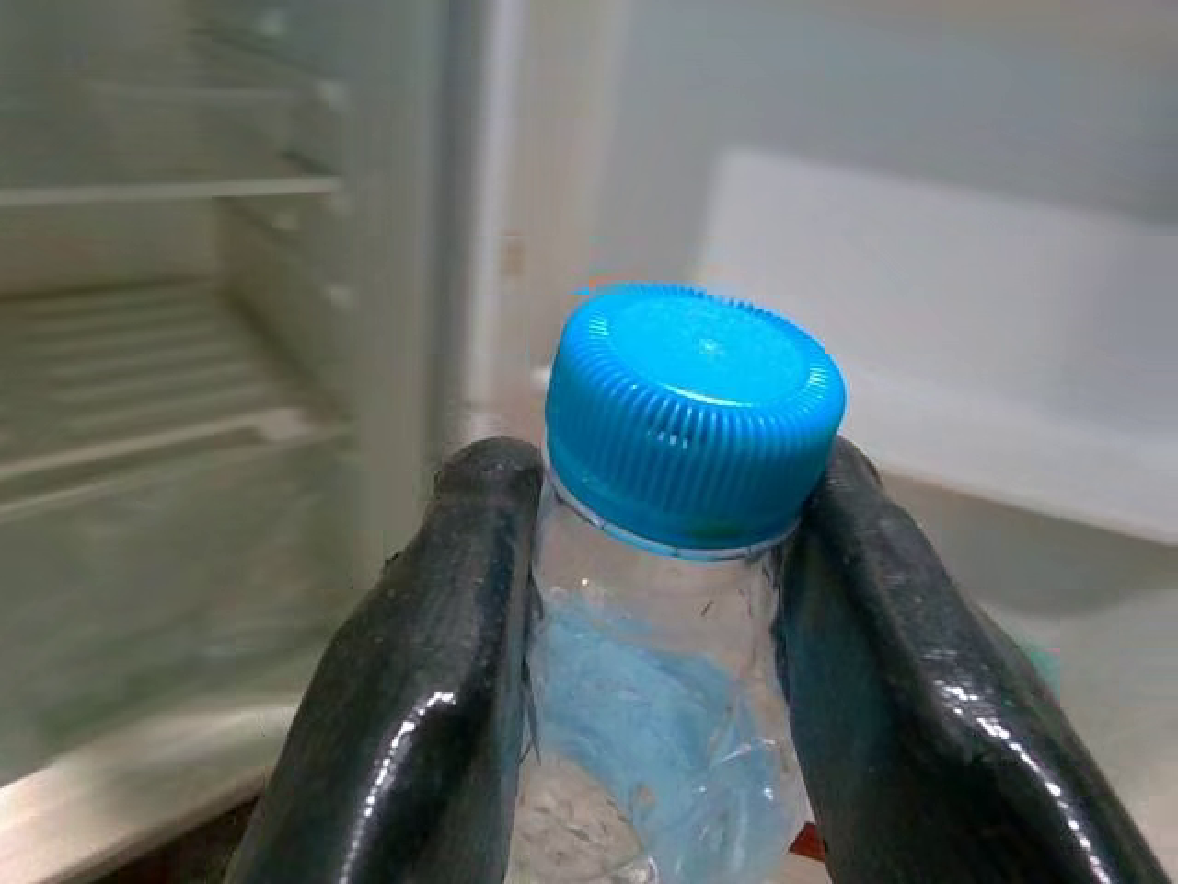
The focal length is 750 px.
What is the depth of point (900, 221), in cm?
31.0
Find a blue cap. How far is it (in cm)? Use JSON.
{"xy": [691, 407], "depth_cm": 6.9}
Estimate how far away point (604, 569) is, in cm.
8.1
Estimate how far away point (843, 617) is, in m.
0.069
